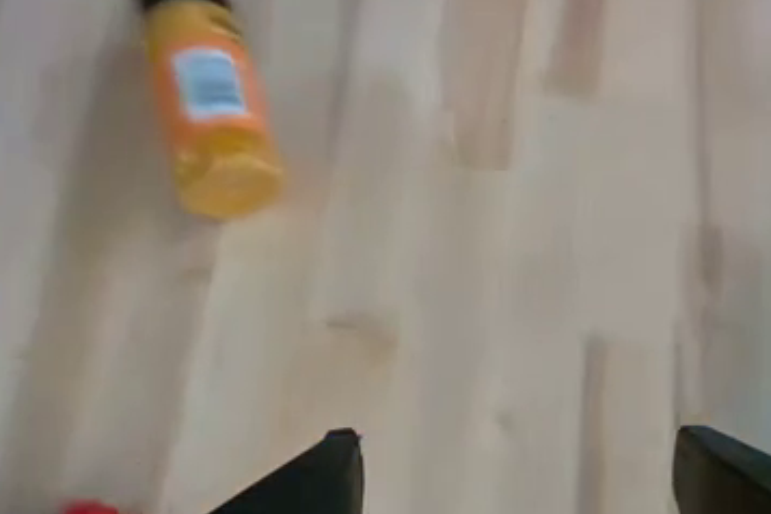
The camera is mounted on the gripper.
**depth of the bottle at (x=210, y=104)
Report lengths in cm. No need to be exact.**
30 cm

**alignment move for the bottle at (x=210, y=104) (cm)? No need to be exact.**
Left by 12 cm, up by 5 cm

